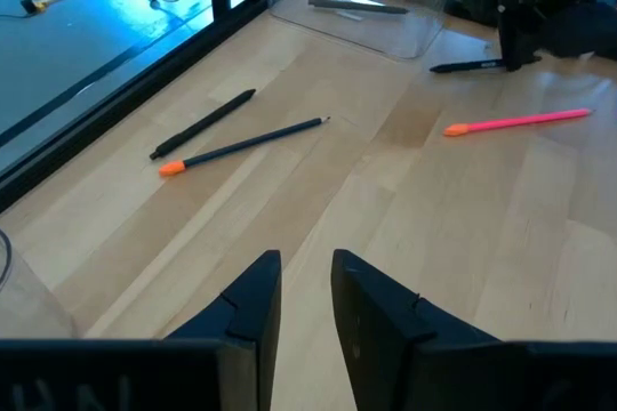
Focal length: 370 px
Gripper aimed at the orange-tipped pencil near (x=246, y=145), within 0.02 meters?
No
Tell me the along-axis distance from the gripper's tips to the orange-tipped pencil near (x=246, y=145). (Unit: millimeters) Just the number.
278
